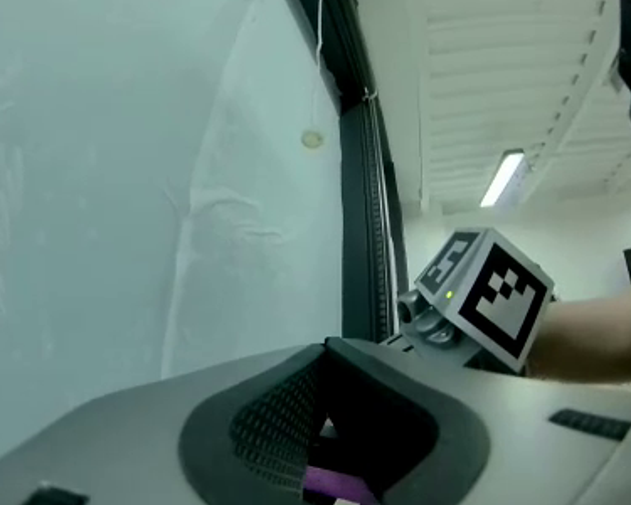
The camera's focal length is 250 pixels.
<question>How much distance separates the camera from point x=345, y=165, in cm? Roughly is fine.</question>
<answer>56 cm</answer>
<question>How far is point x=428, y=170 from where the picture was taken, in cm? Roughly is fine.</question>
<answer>234 cm</answer>
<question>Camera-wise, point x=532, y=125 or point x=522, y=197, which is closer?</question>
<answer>point x=532, y=125</answer>
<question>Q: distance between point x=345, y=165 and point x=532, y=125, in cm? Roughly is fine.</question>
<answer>248 cm</answer>
